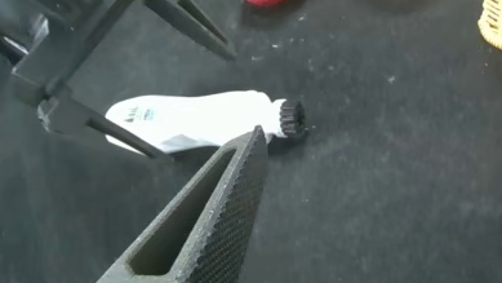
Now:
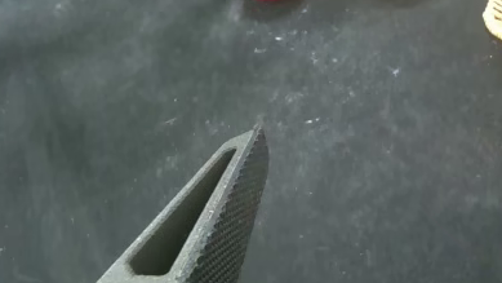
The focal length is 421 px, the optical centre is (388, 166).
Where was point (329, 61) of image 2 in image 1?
[326, 69]
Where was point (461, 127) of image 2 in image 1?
[456, 134]
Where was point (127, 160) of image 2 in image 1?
[124, 168]
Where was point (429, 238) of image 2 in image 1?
[424, 245]
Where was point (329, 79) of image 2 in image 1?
[326, 86]
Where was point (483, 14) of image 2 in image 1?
[478, 22]
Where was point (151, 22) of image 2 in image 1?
[149, 30]
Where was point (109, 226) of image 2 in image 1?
[106, 234]
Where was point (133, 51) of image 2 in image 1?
[131, 58]
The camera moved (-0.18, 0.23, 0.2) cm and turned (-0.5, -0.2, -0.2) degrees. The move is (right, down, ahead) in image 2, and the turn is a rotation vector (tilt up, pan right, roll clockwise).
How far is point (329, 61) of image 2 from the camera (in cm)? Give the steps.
Same point in image 1: (326, 69)
Lens distortion: small
Without the rotation = (326, 69) rotated by (0.5, 0.2, 0.2) degrees = (328, 65)
Shift in y = 65 - 61 = 4 px, too small to triangulate
Estimated depth ≈ 33.9 cm
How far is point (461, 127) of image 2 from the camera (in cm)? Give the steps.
Same point in image 1: (456, 134)
Lens distortion: small
Without the rotation = (456, 134) rotated by (0.5, 0.2, 0.2) degrees = (458, 131)
Shift in y = 131 - 127 = 4 px, too small to triangulate
Estimated depth ≈ 28.6 cm
